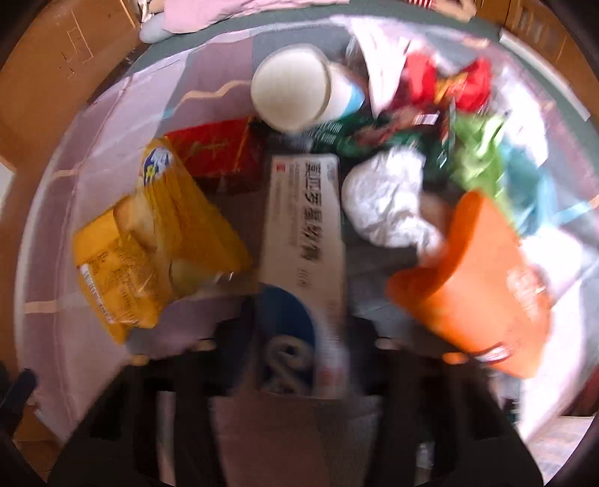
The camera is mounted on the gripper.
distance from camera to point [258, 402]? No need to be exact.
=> Its depth is about 0.11m.
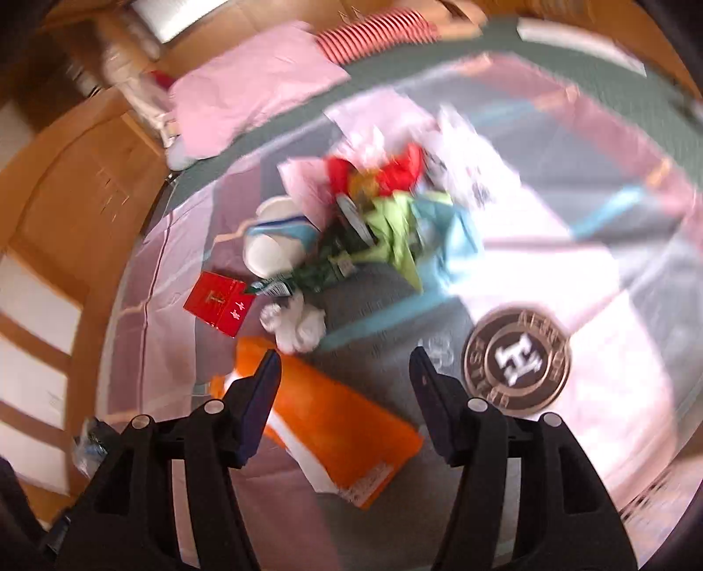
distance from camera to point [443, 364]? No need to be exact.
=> Its depth is about 0.17m.
